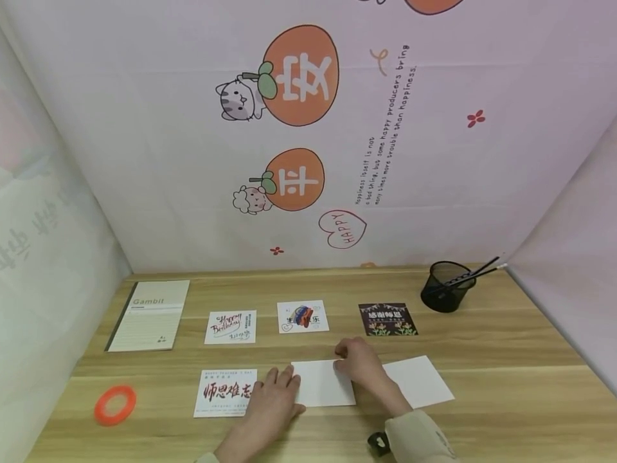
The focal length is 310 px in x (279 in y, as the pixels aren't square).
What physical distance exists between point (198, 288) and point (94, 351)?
0.858 ft

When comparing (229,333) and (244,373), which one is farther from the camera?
(229,333)

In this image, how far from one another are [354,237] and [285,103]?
1.266 feet

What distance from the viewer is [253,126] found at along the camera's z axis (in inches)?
21.14

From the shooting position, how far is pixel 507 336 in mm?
697

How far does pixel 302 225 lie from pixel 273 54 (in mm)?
388

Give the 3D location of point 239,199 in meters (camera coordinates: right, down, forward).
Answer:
(-0.148, -0.076, 0.646)

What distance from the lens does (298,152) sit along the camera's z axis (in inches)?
23.19

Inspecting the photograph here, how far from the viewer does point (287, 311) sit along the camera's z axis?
0.714 m

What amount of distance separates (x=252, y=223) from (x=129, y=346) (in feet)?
1.299

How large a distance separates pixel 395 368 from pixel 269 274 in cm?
38.4

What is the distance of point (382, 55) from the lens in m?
0.482

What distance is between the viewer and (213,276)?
80.1 centimetres

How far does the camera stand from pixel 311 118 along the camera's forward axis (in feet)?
1.766

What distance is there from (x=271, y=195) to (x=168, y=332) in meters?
0.404

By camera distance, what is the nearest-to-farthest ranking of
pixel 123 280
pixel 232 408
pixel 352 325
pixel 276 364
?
pixel 232 408 < pixel 276 364 < pixel 352 325 < pixel 123 280

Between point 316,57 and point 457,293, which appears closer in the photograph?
point 316,57

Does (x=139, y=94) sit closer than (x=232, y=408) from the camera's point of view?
Yes

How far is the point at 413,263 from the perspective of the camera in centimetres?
85.5

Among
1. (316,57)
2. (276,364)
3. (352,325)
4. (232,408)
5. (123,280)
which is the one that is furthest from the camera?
(123,280)

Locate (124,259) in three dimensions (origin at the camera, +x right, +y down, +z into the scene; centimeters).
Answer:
(-48.5, 8.4, 76.0)

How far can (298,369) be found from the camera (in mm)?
606

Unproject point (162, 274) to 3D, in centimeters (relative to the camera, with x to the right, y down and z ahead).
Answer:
(-39.8, 13.3, 80.0)
